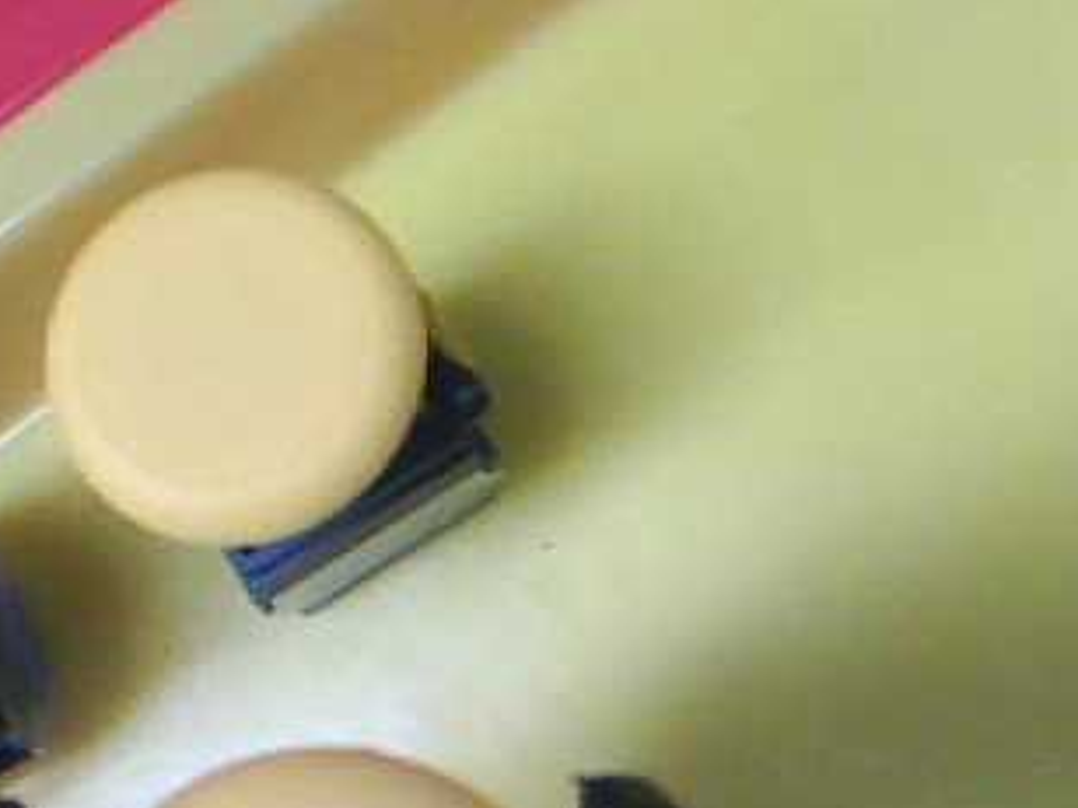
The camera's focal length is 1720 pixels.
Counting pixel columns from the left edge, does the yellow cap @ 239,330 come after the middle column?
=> no
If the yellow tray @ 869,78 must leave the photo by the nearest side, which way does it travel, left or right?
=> right
